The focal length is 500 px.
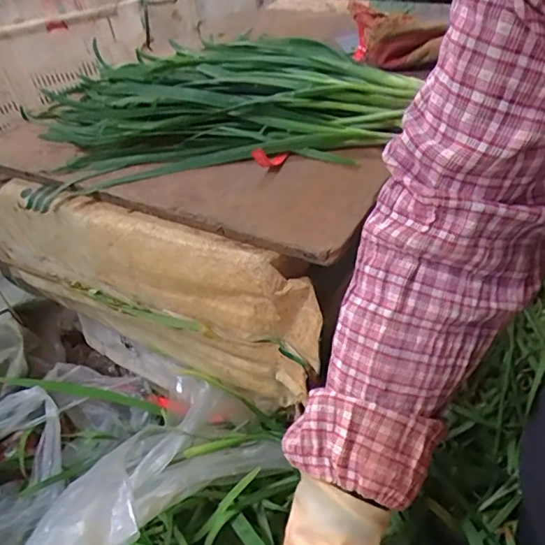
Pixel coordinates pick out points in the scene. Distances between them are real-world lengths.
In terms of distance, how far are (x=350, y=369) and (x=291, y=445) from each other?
6.9cm

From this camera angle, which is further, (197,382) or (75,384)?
(75,384)

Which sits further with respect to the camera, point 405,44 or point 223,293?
point 405,44

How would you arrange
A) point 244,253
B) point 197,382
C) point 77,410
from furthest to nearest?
point 77,410 > point 197,382 > point 244,253

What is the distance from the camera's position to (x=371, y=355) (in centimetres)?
32.4

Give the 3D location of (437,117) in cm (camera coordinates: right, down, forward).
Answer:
(9.5, -8.9, 28.9)

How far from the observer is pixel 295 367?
40.1 cm

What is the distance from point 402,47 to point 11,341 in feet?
1.97

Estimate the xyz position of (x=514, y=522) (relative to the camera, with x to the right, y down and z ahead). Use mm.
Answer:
(228, 235, 471)

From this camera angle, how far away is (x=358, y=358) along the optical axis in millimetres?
330

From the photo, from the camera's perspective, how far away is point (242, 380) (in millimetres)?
480

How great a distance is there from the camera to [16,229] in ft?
1.79

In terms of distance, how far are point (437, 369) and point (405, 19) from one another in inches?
16.73

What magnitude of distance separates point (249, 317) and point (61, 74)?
1025mm

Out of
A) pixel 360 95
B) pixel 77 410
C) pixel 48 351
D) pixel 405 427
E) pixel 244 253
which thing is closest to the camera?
pixel 405 427

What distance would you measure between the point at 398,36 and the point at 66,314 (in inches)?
22.94

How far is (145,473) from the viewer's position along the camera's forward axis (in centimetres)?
45.5

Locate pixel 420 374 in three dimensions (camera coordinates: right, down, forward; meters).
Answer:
(0.096, 0.065, 0.322)

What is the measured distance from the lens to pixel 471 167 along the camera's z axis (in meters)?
0.28

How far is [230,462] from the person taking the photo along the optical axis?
47.3 cm

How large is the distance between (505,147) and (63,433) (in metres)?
0.57

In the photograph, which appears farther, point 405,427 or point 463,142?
point 405,427

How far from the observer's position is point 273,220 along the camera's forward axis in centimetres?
41.5
